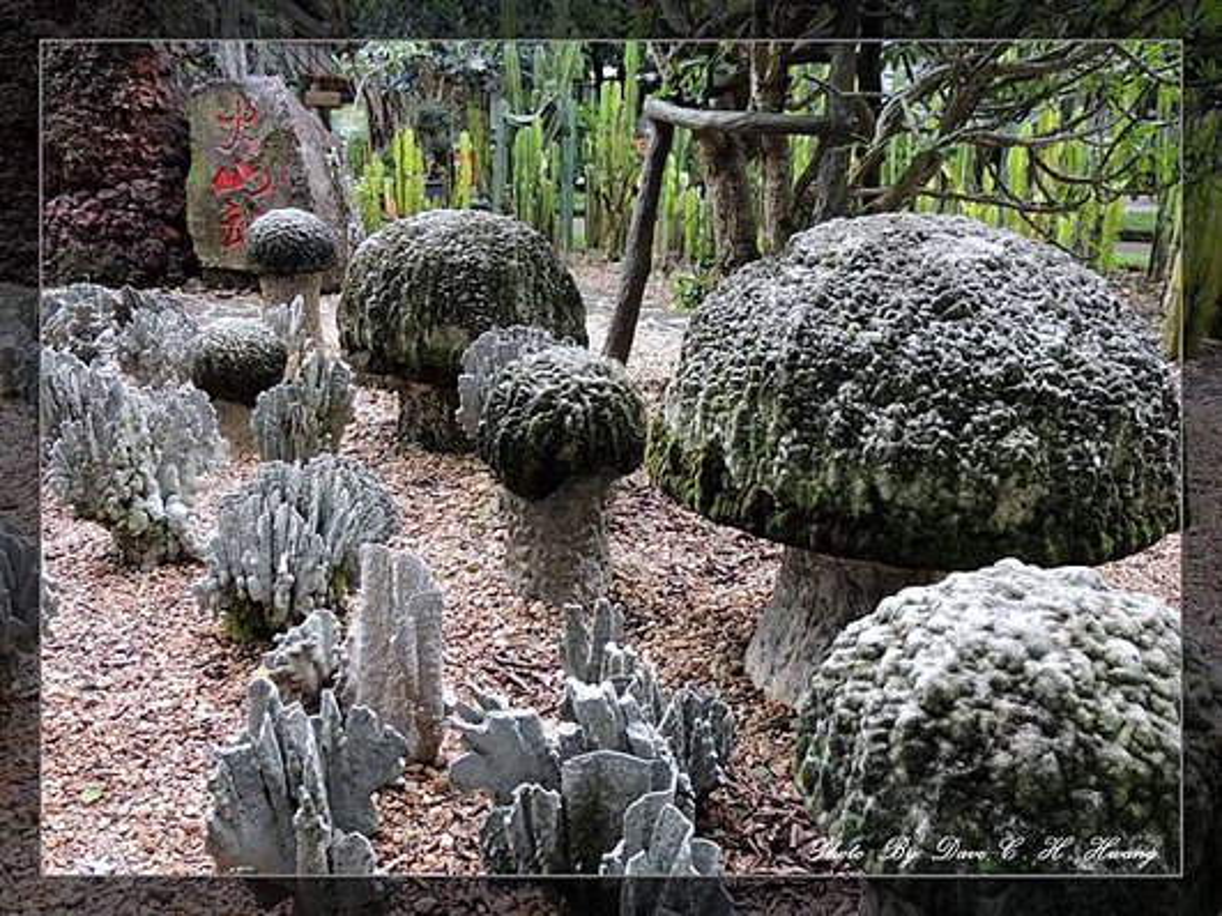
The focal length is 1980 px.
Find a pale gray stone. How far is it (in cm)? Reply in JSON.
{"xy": [399, 647], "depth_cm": 427.2}
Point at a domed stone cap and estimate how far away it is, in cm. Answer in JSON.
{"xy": [923, 403], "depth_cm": 428.8}
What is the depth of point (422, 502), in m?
4.716
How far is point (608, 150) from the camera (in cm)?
448.6
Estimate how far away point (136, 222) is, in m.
4.685
